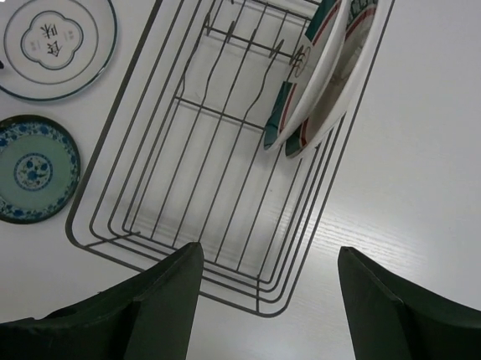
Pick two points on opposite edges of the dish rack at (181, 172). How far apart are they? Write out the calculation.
Real size ≈ 32.1 cm
Edges: (118, 95), (334, 176)
Apparent size = √((334 − 118)² + (176 − 95)²) = 231 px
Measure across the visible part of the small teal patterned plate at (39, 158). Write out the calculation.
Real size ≈ 14.6 cm
Edges: (40, 116), (40, 221)
Apparent size = 221 − 116 = 105 px
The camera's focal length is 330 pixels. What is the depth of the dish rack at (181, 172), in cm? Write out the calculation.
Distance from the camera = focal length × real size / apparent size = 330 × 32.1 / 231 = 45.9 cm
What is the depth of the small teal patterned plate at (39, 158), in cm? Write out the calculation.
Distance from the camera = focal length × real size / apparent size = 330 × 14.6 / 105 = 45.9 cm
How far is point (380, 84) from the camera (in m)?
0.471
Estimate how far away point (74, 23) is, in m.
0.470
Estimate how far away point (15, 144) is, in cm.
45.6
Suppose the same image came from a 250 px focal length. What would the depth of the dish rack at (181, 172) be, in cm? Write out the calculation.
Distance from the camera = focal length × real size / apparent size = 250 × 32.1 / 231 = 34.7 cm
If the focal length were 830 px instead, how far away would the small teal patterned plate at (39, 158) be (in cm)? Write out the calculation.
Distance from the camera = focal length × real size / apparent size = 830 × 14.6 / 105 = 115.4 cm
